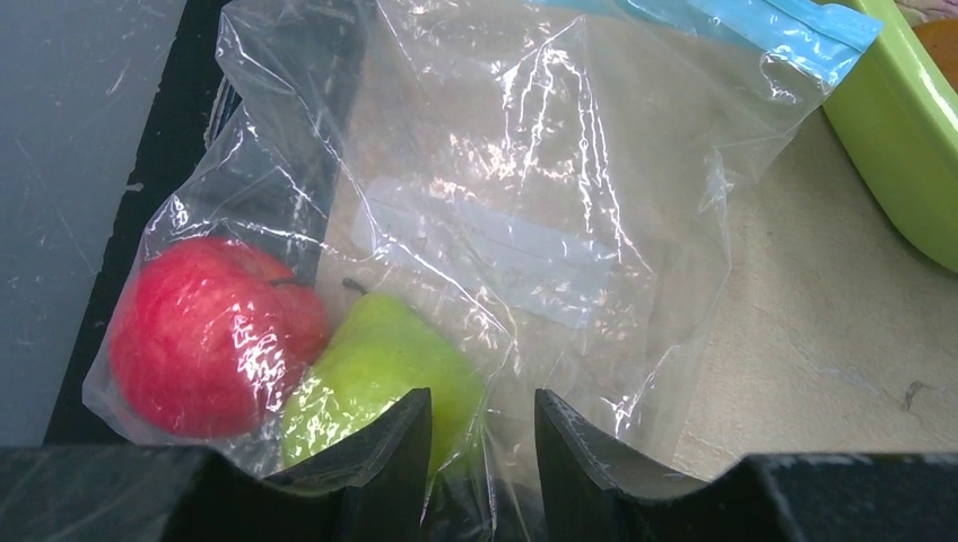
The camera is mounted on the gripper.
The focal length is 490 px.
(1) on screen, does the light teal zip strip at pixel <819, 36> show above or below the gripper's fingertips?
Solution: above
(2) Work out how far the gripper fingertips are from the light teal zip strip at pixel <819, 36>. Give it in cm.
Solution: 13.1 centimeters
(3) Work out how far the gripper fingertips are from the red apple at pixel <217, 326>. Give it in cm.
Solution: 9.5 centimeters
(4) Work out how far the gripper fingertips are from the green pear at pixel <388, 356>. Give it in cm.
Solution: 4.0 centimeters
